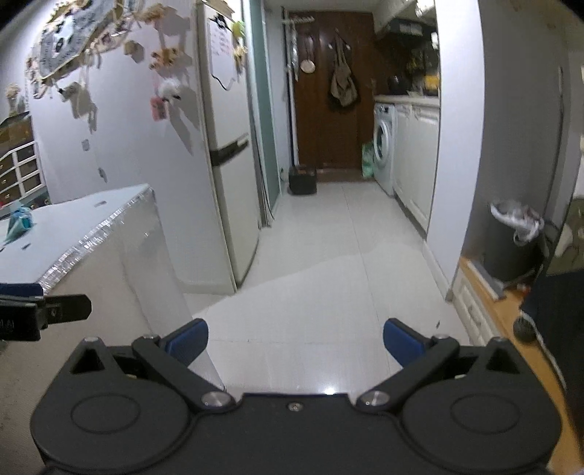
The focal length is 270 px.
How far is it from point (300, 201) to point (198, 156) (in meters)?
1.432

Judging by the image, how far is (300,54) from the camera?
2309 mm

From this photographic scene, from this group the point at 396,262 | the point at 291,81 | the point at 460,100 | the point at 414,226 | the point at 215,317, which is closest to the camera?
the point at 460,100

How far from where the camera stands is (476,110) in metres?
0.775

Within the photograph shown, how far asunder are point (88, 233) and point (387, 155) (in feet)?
7.694

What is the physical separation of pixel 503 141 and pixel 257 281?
1334 millimetres

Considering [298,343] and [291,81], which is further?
[291,81]

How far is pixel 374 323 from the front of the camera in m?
1.132

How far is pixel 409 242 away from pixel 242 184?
110.3 centimetres

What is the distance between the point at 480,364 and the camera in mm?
65

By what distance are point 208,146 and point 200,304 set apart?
757 mm

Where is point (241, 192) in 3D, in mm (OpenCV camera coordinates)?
(-299, -319, 1361)

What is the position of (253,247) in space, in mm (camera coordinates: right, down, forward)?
(-271, -39, 1622)

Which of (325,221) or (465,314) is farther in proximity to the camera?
(325,221)

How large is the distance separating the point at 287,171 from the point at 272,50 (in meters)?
1.289

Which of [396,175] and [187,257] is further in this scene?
[396,175]

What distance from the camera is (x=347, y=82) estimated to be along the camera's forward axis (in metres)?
2.470

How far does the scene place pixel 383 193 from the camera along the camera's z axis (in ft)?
7.992

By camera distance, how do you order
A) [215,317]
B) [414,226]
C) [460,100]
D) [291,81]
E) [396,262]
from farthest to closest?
1. [291,81]
2. [414,226]
3. [396,262]
4. [215,317]
5. [460,100]

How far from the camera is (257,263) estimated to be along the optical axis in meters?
1.574

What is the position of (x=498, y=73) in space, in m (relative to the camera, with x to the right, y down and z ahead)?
(0.726, -0.657, 0.619)

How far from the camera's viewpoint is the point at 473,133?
32.87 inches

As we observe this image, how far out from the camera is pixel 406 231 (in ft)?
5.905
